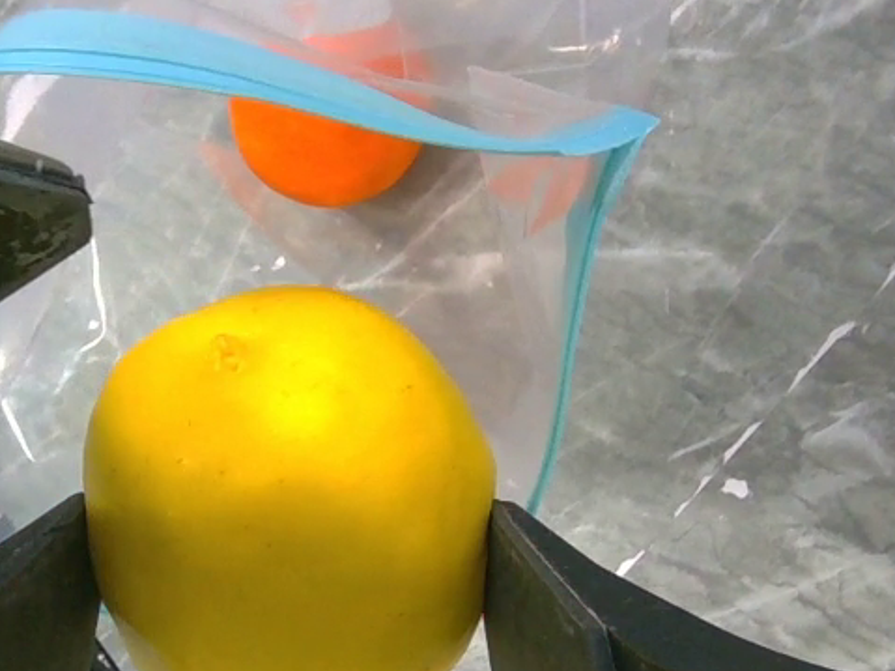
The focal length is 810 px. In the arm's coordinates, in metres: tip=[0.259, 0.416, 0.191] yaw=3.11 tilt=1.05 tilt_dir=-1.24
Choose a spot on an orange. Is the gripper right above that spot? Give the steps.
Orange: at (331, 165)
Going straight down, the gripper lands at: (300, 516)
Gap right in the image: about -0.065 m, after correcting for the viewing angle (in raw pixels, the point is right of the landing spot)
Gap up in the image: about 0.117 m
Image right, in the arm's axes = (cos(yaw), sin(yaw)) = (cos(3.11), sin(3.11)) = (-1.000, 0.032)
Image up, in the arm's axes = (-sin(yaw), cos(yaw)) = (-0.032, -1.000)
Move = gap right * image right + gap up * image up = -0.065 * (-1.000, 0.032) + 0.117 * (-0.032, -1.000) = (0.061, -0.119) m
Target = tip + move = (0.259, 0.416) + (0.061, -0.119) = (0.320, 0.297) m
Length of the move = sqrt(0.061^2 + (-0.119)^2) = 0.134 m
Lined up (within 0.02 m)? 0.134 >= 0.02, so no
